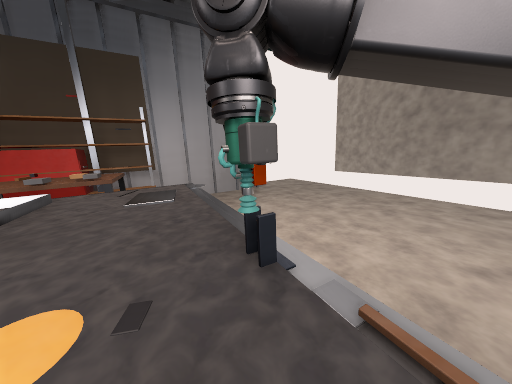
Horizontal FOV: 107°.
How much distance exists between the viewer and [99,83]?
3.827 metres

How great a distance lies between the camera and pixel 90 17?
3.763 metres

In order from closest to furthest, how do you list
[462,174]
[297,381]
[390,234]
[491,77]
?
[491,77] < [297,381] < [390,234] < [462,174]

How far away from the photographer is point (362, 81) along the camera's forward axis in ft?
25.692

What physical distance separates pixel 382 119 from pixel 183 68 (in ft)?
23.543

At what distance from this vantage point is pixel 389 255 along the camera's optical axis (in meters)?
1.938

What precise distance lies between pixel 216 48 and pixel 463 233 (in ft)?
11.228

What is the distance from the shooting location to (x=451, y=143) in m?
5.765

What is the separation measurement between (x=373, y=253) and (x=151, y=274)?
2.207 meters

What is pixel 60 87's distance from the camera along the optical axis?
140.91 inches

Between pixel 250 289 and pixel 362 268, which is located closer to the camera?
pixel 250 289

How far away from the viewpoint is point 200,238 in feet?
1.736

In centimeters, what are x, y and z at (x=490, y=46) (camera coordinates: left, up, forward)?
(-16.5, 10.3, 13.5)

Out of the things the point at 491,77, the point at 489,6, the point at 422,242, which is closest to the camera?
the point at 489,6

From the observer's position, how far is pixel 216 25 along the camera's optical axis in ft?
0.517

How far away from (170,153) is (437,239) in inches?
205.17

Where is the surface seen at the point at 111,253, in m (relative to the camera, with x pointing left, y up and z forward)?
(0.354, -0.151, 0.468)

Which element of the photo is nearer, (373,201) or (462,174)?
(373,201)

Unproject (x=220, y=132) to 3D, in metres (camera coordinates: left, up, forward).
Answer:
(0.988, 1.656, 5.315)

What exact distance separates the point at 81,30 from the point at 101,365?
5.838 m

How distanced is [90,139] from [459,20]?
4.745 meters

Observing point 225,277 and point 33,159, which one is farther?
point 33,159

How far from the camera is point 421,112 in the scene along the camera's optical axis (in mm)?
6292
